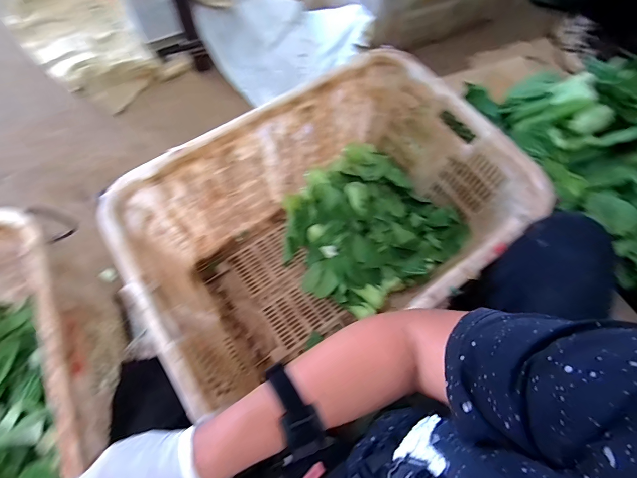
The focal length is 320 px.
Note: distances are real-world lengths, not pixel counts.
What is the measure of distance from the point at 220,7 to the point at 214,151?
732mm

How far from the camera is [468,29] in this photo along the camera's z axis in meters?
1.311

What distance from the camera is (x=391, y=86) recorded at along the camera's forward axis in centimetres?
71.9

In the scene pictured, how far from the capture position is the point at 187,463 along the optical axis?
236 millimetres

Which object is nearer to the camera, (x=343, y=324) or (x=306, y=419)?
(x=306, y=419)

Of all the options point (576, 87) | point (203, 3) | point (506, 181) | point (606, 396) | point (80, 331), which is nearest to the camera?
point (606, 396)

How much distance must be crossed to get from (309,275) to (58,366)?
1.640ft

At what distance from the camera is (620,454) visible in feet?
0.494

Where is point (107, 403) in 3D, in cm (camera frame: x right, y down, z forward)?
(-34.3, 26.8, 50.4)

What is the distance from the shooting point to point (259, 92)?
3.514ft

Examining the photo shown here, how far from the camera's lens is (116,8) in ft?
3.537

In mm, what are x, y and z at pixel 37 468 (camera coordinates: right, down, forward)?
(-422, 344, 463)

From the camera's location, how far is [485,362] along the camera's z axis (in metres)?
0.227

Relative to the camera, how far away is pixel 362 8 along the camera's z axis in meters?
1.014

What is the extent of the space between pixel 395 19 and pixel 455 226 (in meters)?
0.684

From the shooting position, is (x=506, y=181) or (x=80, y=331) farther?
(x=506, y=181)

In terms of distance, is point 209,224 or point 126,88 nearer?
point 209,224

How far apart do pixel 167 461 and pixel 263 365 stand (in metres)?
0.520

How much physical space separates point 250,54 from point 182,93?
274 millimetres

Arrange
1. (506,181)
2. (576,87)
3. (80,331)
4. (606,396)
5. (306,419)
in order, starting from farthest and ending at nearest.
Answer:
(576,87) → (506,181) → (80,331) → (306,419) → (606,396)

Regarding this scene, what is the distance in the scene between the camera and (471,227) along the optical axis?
29.52 inches

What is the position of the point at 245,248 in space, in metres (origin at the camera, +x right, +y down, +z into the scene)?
(-0.196, 0.026, 0.842)

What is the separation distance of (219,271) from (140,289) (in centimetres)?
35.7
